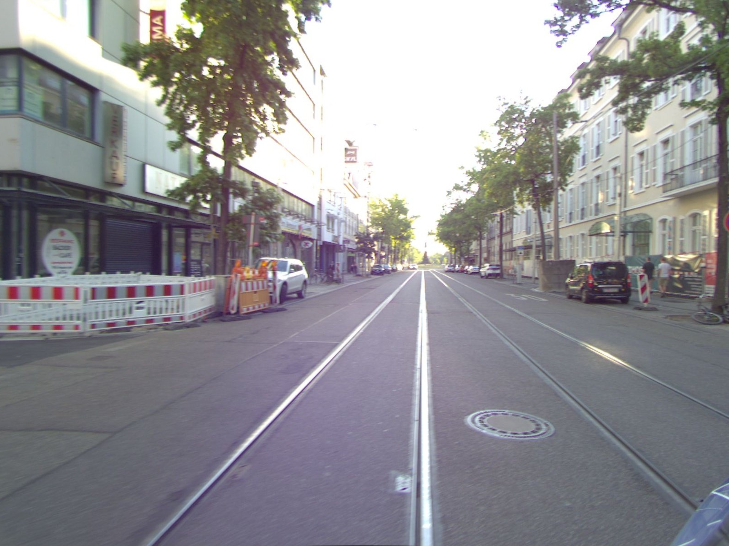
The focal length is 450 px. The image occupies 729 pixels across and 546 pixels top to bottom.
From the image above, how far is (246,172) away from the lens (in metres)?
27.1

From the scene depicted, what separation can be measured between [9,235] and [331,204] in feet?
131

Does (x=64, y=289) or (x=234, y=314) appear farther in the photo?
(x=234, y=314)

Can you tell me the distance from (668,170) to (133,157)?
78.6ft

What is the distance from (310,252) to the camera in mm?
43226

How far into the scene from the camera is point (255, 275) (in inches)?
536

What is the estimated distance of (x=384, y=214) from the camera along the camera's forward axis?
2711 inches

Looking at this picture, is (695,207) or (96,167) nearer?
(96,167)

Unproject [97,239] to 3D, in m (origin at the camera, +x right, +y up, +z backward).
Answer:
(-8.90, 1.09, -15.05)

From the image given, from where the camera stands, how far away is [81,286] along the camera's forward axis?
37.6ft

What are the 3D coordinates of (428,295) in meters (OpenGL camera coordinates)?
(2.85, -0.99, -20.17)

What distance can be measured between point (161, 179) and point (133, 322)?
9.33 meters

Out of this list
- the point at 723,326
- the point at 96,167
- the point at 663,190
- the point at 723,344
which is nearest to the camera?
the point at 723,344

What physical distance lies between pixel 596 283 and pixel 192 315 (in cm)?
1608

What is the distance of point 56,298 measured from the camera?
30.1 feet

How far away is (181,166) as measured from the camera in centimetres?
2064

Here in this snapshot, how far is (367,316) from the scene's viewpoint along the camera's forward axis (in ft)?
40.5

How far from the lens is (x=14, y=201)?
40.1 feet

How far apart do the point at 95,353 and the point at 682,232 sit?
25079 mm

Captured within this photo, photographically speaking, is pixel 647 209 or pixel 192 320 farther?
pixel 647 209

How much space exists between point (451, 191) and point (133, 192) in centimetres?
5344

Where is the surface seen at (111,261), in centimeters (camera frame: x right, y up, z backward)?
(-890, 40, -1584)

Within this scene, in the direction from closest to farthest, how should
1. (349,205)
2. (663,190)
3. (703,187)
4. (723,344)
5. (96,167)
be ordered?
(723,344) < (96,167) < (703,187) < (663,190) < (349,205)
